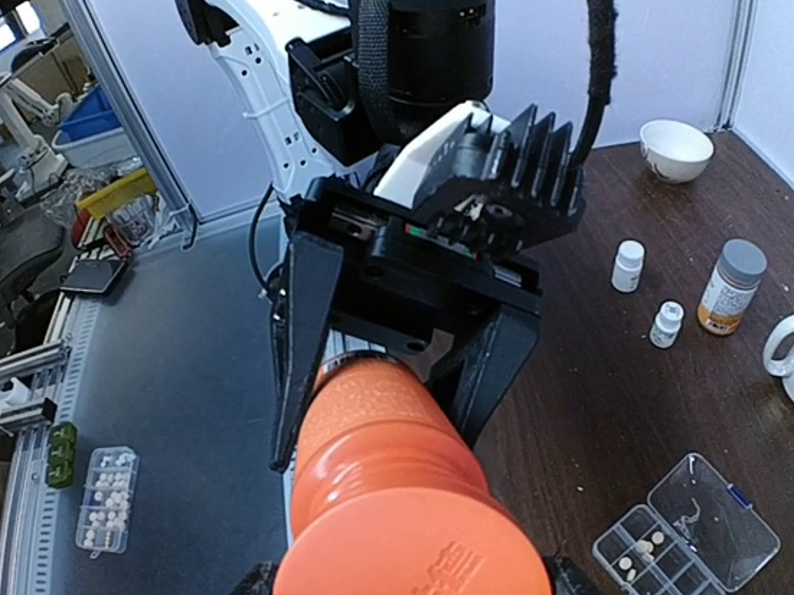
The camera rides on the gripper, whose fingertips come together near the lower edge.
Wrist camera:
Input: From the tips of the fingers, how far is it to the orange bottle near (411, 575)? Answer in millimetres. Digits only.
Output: 22
